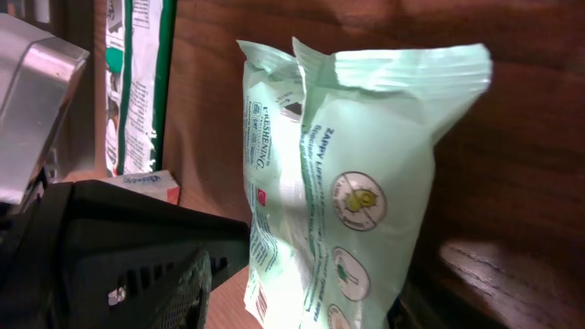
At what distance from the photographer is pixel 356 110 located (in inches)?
2.81

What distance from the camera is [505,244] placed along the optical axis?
77 mm

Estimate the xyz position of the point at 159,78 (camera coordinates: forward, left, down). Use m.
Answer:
(0.219, 0.096, -0.063)

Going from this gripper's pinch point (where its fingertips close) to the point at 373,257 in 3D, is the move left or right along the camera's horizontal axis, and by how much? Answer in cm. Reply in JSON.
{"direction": "right", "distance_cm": 2.1}

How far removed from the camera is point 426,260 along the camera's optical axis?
0.301 feet

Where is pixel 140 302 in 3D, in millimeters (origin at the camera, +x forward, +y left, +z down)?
(61, 31, 29)

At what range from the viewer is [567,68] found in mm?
66

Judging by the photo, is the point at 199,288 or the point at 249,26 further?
the point at 249,26

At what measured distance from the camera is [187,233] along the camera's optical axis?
0.417ft

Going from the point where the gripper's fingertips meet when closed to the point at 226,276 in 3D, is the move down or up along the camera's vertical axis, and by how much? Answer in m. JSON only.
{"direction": "down", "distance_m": 0.021}

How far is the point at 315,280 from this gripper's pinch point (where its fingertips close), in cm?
0.9

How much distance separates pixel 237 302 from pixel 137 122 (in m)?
0.17

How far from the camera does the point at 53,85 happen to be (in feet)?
0.26

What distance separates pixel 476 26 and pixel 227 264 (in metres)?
0.13

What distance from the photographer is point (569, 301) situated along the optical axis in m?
0.07

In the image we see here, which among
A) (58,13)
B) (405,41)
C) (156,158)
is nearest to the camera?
(405,41)

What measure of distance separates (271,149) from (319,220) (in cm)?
2.8

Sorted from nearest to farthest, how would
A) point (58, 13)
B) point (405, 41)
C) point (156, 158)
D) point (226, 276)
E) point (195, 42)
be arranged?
point (405, 41)
point (226, 276)
point (195, 42)
point (156, 158)
point (58, 13)

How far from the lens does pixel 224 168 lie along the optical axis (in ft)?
0.57

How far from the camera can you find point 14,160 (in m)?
0.08

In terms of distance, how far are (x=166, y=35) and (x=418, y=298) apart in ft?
0.72

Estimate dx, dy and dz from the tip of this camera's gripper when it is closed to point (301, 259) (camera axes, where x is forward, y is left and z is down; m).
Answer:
(0.001, -0.004, -0.004)

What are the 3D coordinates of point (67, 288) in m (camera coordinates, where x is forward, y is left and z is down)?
(0.094, 0.072, 0.040)

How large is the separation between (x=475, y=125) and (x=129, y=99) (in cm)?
26.5

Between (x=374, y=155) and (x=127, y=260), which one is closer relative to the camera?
(x=374, y=155)

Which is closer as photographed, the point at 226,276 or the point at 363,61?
the point at 363,61

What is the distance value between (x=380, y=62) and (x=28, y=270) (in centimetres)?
11.3
